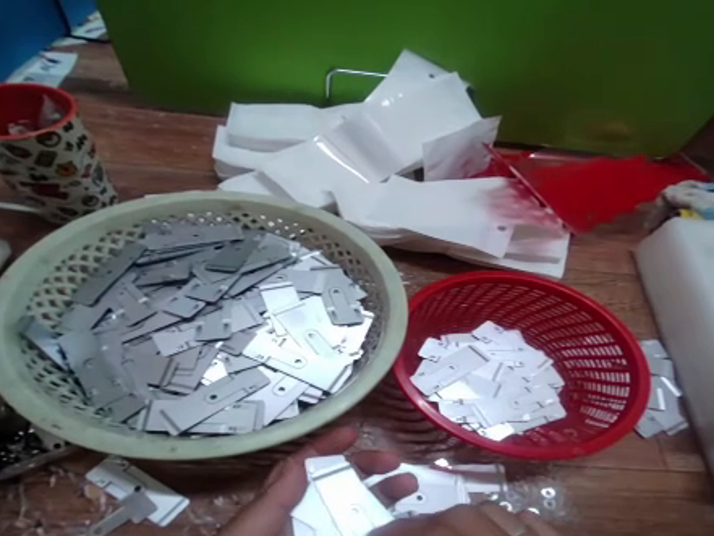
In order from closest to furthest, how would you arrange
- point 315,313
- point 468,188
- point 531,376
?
point 315,313 → point 531,376 → point 468,188

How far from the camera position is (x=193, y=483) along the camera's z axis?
1.001ft

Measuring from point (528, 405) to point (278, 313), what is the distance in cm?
19.4

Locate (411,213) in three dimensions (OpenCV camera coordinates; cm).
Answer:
(4.7, -5.9, 43.2)

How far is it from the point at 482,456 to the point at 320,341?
154 mm

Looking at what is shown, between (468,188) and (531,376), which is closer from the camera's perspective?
(531,376)

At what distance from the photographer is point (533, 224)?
439 mm

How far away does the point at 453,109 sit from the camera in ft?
1.632

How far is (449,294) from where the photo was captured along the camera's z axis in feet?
1.217

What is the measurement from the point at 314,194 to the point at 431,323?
0.179m

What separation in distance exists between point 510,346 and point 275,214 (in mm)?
218

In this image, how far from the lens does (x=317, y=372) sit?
0.995ft

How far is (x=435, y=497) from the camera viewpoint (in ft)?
0.997

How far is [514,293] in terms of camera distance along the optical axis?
376mm

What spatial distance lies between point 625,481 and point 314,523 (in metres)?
0.222

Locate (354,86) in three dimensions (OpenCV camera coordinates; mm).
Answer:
(0, -237, 535)

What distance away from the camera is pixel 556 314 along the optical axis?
376mm

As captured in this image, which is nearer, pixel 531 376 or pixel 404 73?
pixel 531 376

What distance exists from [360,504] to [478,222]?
0.970 feet

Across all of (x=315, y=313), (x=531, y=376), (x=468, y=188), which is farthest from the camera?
(x=468, y=188)

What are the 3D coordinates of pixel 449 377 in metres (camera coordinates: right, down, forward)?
(0.069, 0.107, 0.362)

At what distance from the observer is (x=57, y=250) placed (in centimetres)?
32.6
